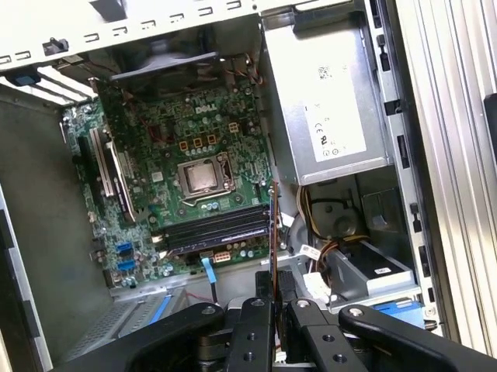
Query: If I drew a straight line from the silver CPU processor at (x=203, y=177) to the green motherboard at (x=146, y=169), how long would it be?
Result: 0.076 m
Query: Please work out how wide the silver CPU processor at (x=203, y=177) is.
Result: 0.066 m
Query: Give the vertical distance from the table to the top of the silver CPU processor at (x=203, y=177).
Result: 0.015 m
